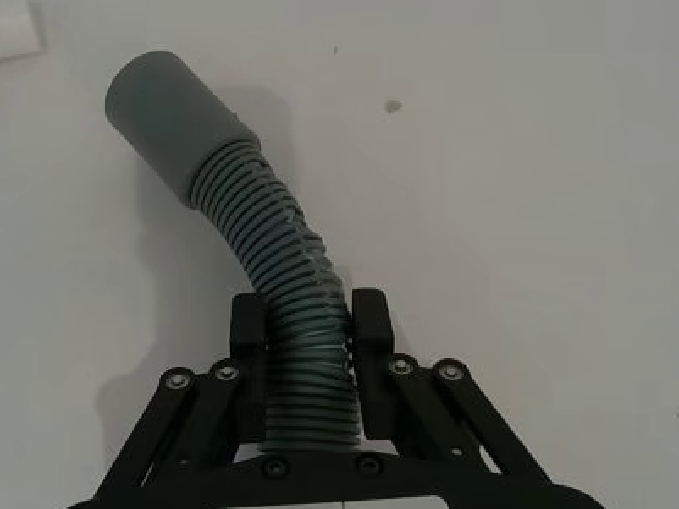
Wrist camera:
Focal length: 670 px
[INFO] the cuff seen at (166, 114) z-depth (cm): 17
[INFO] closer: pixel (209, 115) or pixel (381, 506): pixel (381, 506)
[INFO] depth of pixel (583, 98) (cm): 20
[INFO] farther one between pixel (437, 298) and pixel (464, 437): pixel (437, 298)
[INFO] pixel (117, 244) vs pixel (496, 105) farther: pixel (496, 105)
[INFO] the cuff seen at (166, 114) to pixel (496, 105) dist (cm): 10
